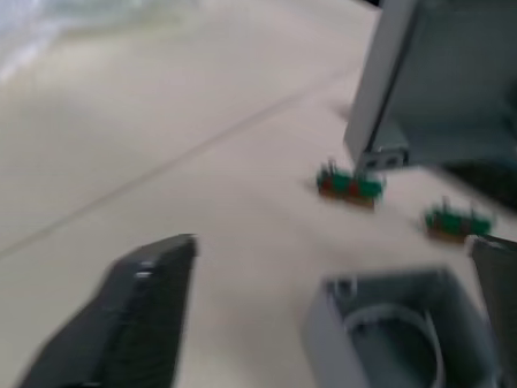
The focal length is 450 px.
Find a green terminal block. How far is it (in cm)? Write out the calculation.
Pixel: (362, 190)
Edges: (317, 175), (380, 198)
Size in the image = √((380 - 317)² + (198 - 175)²) = 67 px
Physical size ≈ 4.7 cm
Depth = focal length · physical size / size in the image = 450 · 4.7 / 67 = 31.6 cm
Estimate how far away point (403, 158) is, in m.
0.17
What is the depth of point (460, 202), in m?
0.33
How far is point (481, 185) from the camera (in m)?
0.33
